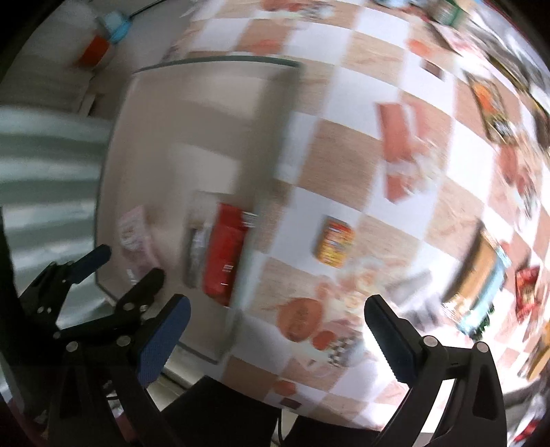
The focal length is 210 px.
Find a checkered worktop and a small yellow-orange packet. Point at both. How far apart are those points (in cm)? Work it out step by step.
Checkered worktop: at (341, 162), depth ≈ 14.1 cm
Small yellow-orange packet: at (333, 243), depth ≈ 14.9 cm
Gap across the image ≈ 5.8 cm
Depth gap = 14.9 − 14.1 = 0.8 cm
Distance = √(gap across the image² + depth gap²) = √(5.8² + 0.8²) = 5.9 cm
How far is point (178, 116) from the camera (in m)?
0.17
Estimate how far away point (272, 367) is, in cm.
17.6
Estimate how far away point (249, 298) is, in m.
0.17
